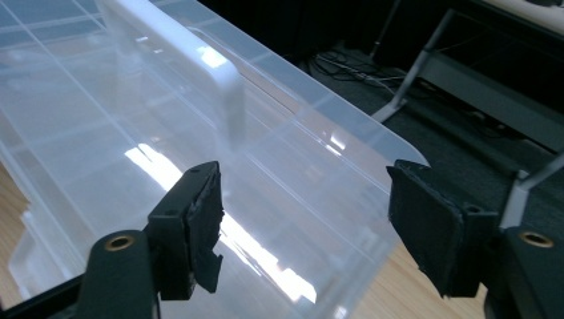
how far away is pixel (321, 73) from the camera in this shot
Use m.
Depth: 1.781 metres.

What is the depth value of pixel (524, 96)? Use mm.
1300 millimetres, roughly.

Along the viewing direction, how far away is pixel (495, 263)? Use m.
It's 0.065 metres away.

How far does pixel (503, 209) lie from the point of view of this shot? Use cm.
Estimated at 131.3 centimetres.

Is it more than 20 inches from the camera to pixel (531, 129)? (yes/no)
yes

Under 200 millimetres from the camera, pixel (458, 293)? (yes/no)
yes

